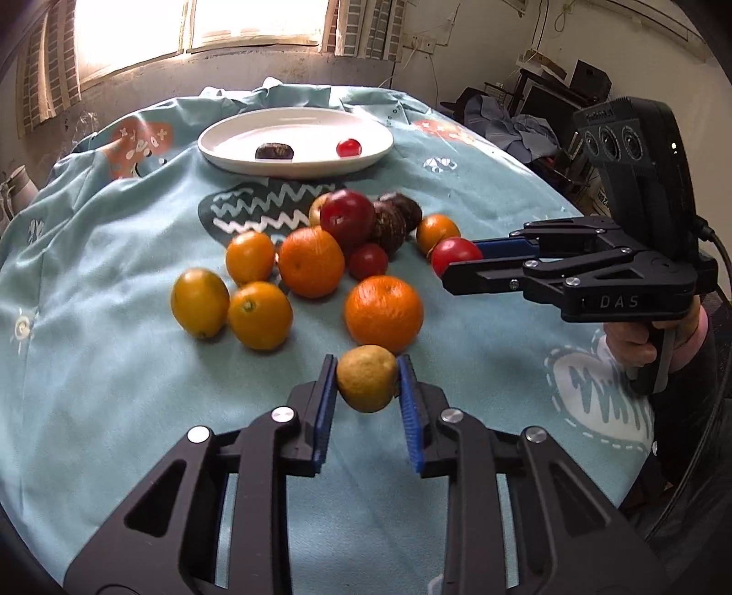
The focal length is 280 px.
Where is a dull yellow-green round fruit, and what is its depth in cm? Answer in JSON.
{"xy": [367, 385], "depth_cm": 10.3}
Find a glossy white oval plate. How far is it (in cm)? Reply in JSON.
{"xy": [220, 137], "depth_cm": 30.5}
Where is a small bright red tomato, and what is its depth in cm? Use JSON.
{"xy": [349, 148], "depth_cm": 29.9}
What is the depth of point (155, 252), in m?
0.180
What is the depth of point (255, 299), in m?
0.133
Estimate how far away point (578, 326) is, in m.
0.203
